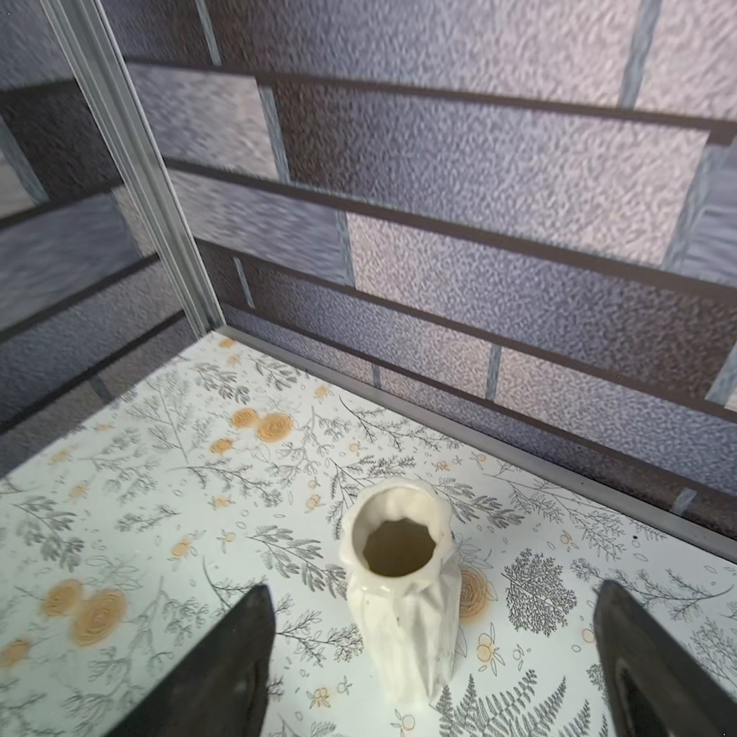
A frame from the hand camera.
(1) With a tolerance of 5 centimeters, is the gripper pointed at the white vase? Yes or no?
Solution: no
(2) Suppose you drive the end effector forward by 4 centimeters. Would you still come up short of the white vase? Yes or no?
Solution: yes
